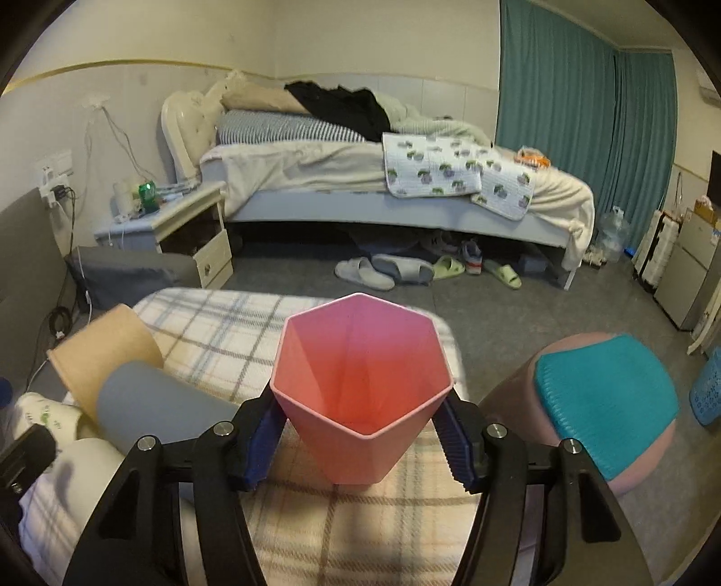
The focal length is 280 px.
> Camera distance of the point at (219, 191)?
102.1 centimetres
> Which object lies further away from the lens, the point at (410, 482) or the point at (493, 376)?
the point at (493, 376)
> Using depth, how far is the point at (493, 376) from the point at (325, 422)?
92.9 centimetres
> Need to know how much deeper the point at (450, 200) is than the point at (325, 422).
98.8 centimetres
